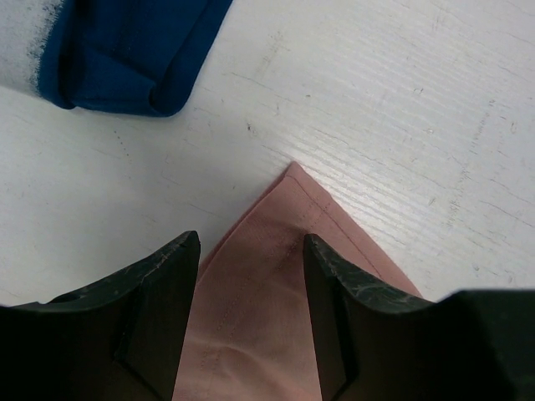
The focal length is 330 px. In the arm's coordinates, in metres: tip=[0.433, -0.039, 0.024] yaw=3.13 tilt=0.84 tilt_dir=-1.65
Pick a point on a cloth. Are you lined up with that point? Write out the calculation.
Cloth: pixel (247, 350)
Where the gripper would land, going straight down: (248, 238)
Error right in the picture ≈ 0.000 m
Error up in the picture ≈ -0.057 m
Picture right, in the arm's axes = (cos(yaw), sin(yaw)) = (cos(3.13), sin(3.13)) = (-1.000, 0.012)
Picture up, in the arm's axes = (-sin(yaw), cos(yaw)) = (-0.012, -1.000)
Move = error right · picture right + error up · picture up = 0.000 · (-1.000, 0.012) + (-0.057) · (-0.012, -1.000) = (0.001, 0.057) m
Target = tip + move = (0.433, -0.039) + (0.001, 0.057) = (0.434, 0.018) m
Length of the move = √(0.001² + 0.057²) = 0.057 m
Lined up (within 0.02 m)? 0.057 ≥ 0.02, so no
